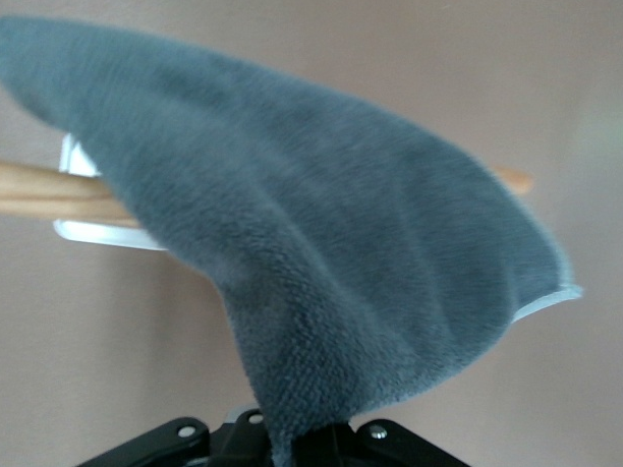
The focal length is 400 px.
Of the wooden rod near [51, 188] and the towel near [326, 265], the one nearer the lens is the wooden rod.
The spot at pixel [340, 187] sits 6.4 inches from the camera.
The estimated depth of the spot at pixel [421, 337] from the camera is 5.5 inches.
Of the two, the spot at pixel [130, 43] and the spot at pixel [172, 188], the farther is the spot at pixel [130, 43].
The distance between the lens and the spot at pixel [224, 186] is 5.3 inches.
